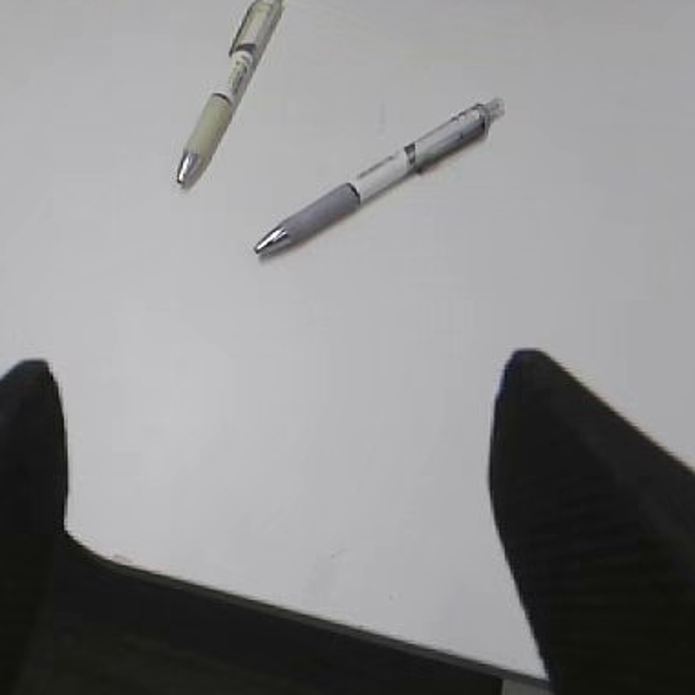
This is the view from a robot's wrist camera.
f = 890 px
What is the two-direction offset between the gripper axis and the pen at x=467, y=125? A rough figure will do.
It's 4 inches to the right and 2 inches down in the gripper's frame.
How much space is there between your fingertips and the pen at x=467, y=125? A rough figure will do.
Around 13 inches to the pen at x=467, y=125.
